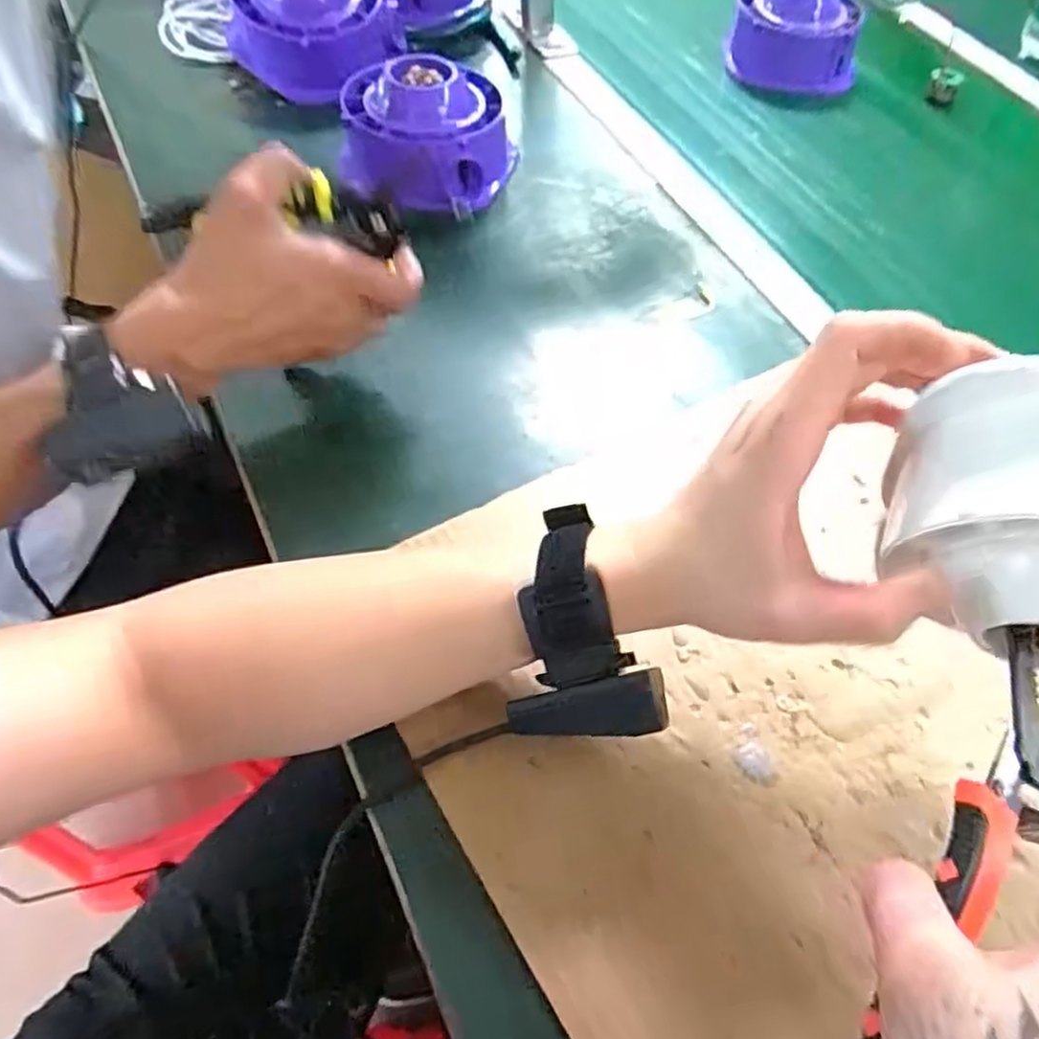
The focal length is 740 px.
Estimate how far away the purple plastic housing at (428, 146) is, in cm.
59.5
